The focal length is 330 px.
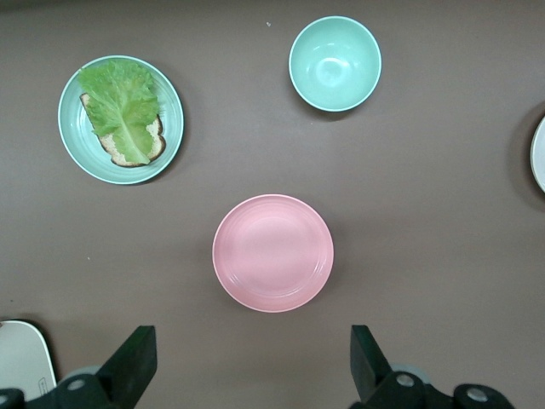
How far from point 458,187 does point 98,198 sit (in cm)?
60.5

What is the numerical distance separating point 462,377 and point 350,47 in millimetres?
595

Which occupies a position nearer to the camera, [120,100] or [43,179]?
[120,100]

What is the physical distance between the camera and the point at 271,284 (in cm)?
56.3

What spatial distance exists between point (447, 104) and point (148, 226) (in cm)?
53.4

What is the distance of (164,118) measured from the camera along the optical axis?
0.534 meters

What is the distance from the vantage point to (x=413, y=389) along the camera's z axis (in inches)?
3.89

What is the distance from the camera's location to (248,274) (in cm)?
56.2

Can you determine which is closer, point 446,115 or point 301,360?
point 446,115

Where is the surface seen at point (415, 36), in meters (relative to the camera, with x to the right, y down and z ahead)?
(0.224, -0.274, 0.521)

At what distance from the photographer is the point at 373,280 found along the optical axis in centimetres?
56.5

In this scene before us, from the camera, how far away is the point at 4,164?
0.550 metres

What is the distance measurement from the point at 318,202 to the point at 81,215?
0.404m

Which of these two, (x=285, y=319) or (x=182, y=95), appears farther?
(x=285, y=319)

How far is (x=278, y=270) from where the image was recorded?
1.842 ft

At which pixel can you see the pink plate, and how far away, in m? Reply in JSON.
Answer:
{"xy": [273, 254], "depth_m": 0.560}

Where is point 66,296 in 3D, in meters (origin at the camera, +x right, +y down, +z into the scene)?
(-0.366, 0.156, 0.575)

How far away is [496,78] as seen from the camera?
52.6cm
